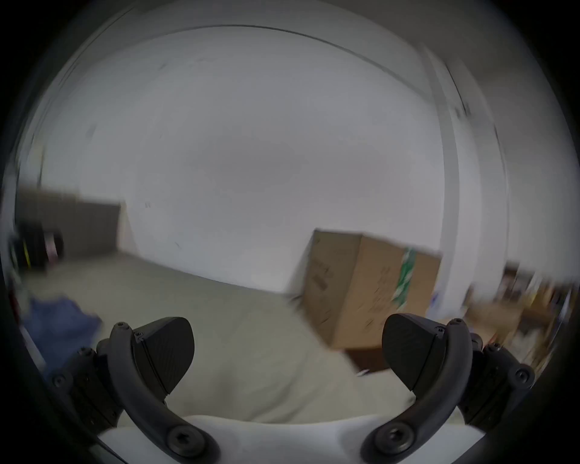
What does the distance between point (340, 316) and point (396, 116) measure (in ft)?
6.015

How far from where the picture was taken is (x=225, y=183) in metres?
1.064

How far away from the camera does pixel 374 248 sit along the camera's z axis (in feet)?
1.962

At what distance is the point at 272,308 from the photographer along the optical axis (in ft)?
2.774

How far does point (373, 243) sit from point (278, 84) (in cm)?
139.1

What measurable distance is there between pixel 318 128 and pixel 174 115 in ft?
3.750

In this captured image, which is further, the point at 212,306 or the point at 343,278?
the point at 212,306

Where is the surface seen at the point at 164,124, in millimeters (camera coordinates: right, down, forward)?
(-977, -846, 924)

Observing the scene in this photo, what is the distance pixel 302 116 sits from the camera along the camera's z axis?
3.648ft

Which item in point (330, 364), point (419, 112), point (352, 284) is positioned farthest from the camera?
point (419, 112)

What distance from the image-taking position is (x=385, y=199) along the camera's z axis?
1.276m

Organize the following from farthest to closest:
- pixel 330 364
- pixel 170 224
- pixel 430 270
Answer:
pixel 170 224
pixel 430 270
pixel 330 364

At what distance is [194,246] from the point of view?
1054 millimetres

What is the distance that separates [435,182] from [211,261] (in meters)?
2.259

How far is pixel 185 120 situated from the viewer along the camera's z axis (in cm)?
96.0

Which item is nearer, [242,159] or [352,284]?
[352,284]

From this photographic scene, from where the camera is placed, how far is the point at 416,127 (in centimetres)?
128.3

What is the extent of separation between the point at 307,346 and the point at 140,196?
1430 mm

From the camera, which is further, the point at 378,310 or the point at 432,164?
the point at 432,164

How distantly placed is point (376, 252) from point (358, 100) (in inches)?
55.92

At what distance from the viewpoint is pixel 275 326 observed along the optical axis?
0.680 m

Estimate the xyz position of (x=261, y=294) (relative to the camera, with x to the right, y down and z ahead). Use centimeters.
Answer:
(-18.0, 38.5, 101.6)

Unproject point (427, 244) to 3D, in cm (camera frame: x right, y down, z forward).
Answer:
(144.3, 12.2, 142.2)
